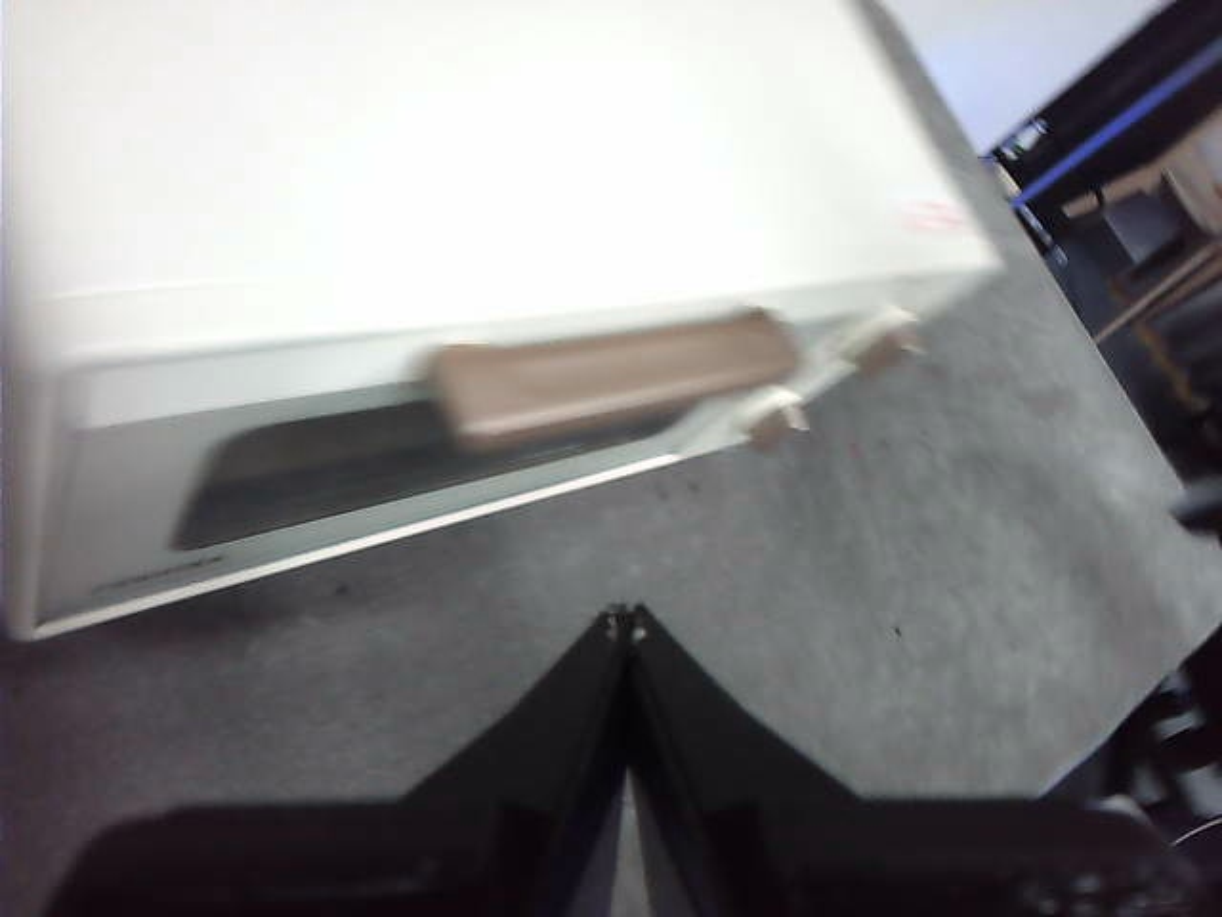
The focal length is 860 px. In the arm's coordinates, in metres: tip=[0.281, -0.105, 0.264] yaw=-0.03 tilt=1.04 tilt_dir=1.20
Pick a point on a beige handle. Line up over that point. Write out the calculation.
Beige handle: at (506, 396)
Going straight down, the gripper lands at: (269, 893)
Error right in the picture ≈ -0.003 m
Error up in the picture ≈ 0.086 m
Picture right, in the arm's axes = (cos(yaw), sin(yaw)) = (cos(-0.03), sin(-0.03)) = (1.000, -0.030)
Picture up, in the arm's axes = (-sin(yaw), cos(yaw)) = (0.030, 1.000)
Move = error right × picture right + error up × picture up = -0.003 × (1.000, -0.030) + 0.086 × (0.030, 1.000) = (0.000, 0.086) m
Target = tip + move = (0.281, -0.105) + (0.000, 0.086) = (0.281, -0.019) m
Distance to move = √(0.000² + 0.086²) = 0.086 m
Lined up to begin with (within 0.02 m)? 0.086 ≥ 0.02, so no
